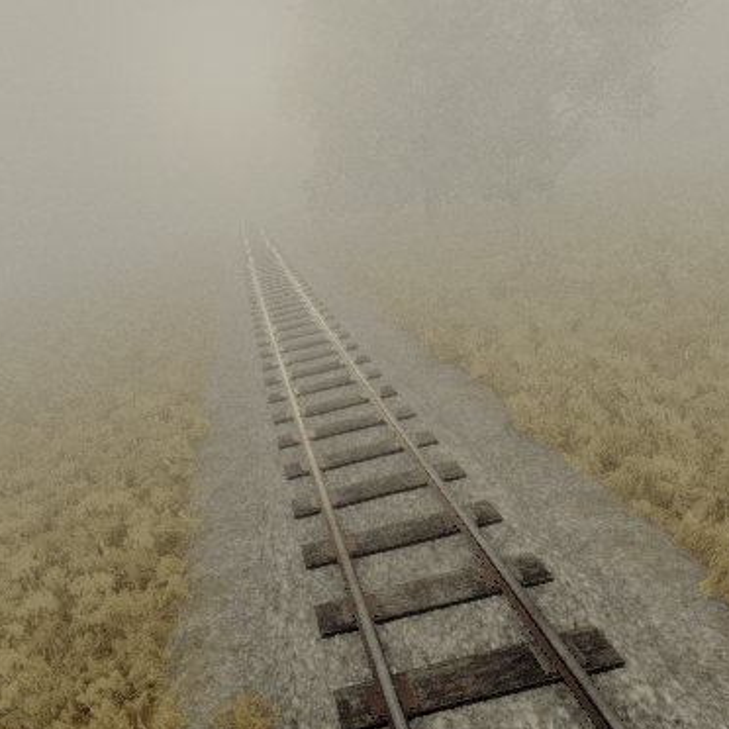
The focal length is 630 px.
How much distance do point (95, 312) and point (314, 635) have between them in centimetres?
2917

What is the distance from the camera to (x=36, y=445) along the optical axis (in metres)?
13.9

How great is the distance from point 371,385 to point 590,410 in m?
3.97

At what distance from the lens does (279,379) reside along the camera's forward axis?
14549 mm

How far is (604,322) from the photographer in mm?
15675

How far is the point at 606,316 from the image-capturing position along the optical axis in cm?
1609

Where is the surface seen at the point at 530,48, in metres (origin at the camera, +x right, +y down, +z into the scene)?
(7.12, -14.01, 29.88)

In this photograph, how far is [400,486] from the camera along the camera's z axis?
8.98 meters

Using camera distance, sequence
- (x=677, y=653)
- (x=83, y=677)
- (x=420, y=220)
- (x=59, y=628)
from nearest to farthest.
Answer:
(x=677, y=653), (x=83, y=677), (x=59, y=628), (x=420, y=220)

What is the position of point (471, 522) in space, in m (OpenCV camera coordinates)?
(1.22, 1.89, 7.60)

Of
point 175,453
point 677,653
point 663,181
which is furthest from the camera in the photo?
point 663,181

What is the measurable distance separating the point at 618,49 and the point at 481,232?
984cm

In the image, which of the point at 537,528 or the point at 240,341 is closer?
the point at 537,528

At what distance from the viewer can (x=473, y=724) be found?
17.2ft

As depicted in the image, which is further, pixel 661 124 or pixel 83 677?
pixel 661 124

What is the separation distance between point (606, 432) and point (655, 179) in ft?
98.9

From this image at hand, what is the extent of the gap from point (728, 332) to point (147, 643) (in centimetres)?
1186

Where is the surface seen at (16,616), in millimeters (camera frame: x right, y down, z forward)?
(-4768, 3461, 7886)

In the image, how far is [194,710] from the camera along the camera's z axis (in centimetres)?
595

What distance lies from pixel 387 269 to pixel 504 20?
47.1 feet

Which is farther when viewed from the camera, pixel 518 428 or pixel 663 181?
pixel 663 181
